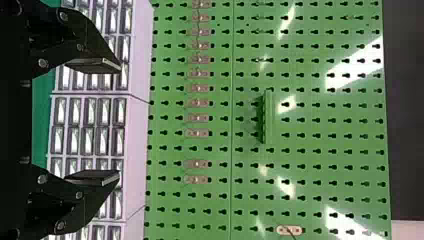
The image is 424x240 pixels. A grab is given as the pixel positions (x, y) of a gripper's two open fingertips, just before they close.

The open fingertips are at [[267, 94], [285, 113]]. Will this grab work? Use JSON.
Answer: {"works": false, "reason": "finger_hits_object"}

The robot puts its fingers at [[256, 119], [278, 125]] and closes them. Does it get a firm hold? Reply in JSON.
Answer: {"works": true}

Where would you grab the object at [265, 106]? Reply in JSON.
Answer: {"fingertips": [[259, 117], [276, 118]]}

